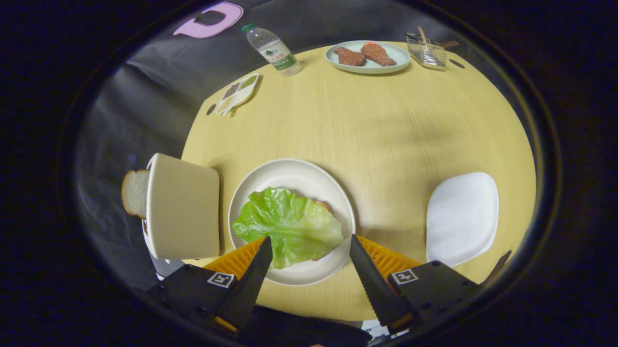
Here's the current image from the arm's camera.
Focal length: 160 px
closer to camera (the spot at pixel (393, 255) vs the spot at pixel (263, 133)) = spot at pixel (393, 255)
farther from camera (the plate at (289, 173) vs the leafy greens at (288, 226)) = plate
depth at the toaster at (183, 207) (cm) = 21
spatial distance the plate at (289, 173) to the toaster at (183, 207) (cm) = 21
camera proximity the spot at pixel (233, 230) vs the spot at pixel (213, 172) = spot at pixel (233, 230)
